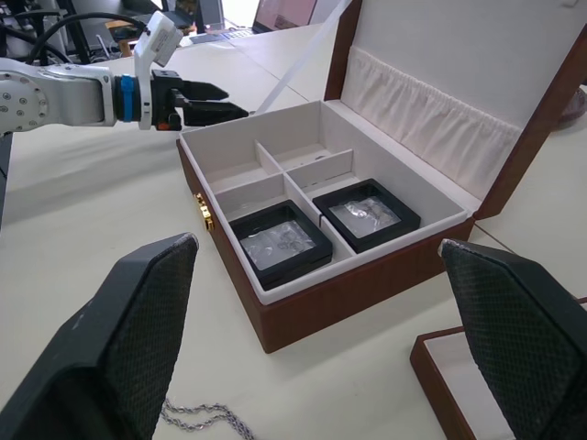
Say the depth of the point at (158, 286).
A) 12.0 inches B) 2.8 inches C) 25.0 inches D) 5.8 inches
B
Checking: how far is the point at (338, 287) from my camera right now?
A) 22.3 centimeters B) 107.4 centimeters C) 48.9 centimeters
A
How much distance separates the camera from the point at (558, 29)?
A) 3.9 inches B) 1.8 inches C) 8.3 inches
C
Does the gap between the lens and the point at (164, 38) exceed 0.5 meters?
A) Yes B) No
B
